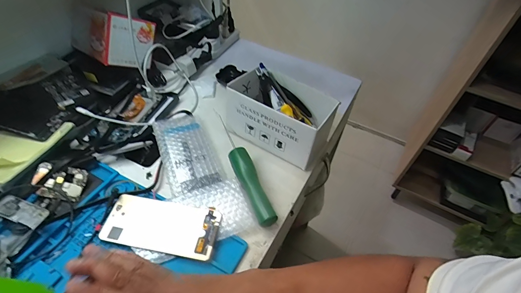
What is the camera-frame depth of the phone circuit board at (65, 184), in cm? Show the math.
Opposite edges: (37, 190), (83, 190)
Real size across the view ≈ 7.0 cm
Size in the image = 83 - 37 = 46 px
Focal length ≈ 300 px
Distance = focal length × real size / size in the image = 300 × 7.0 / 46 = 45.7 cm
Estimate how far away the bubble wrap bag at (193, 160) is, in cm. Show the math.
Opposite edges: (175, 117), (199, 188)
Real size across the view ≈ 13.2 cm
Size in the image = √((199 - 175)² + (188 - 117)²) = 75 px
Distance = focal length × real size / size in the image = 300 × 13.2 / 75 = 52.8 cm
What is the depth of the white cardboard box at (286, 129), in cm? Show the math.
Opposite edges: (225, 88), (327, 138)
Real size across the view ≈ 20.6 cm
Size in the image = √((327 - 225)² + (138 - 88)²) = 114 px
Distance = focal length × real size / size in the image = 300 × 20.6 / 114 = 54.2 cm
